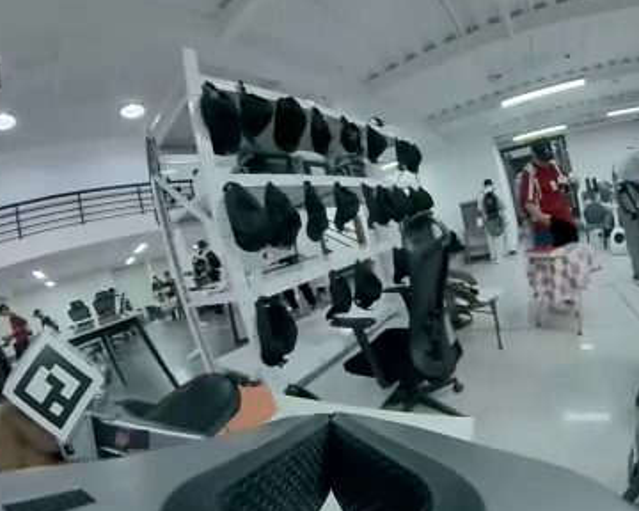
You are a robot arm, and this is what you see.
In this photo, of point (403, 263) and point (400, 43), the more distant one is point (400, 43).
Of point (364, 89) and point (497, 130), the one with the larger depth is point (497, 130).
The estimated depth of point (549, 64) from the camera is 2.5 metres.
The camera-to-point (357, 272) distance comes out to 1.4 metres.
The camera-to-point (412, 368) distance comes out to 1.2 metres.
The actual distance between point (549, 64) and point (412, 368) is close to 4.2 metres.
